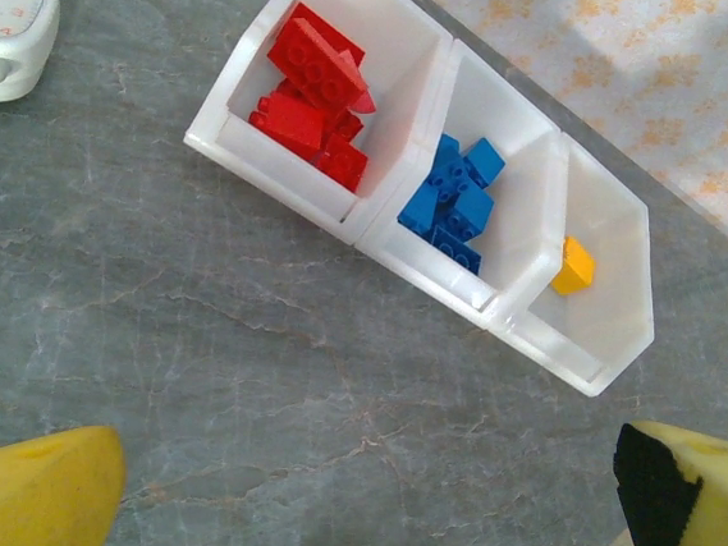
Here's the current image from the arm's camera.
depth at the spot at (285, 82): 344 mm.
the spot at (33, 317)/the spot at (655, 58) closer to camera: The spot at (33, 317).
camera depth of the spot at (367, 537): 294 mm.
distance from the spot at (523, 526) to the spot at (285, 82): 354 mm.
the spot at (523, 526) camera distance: 359 mm.
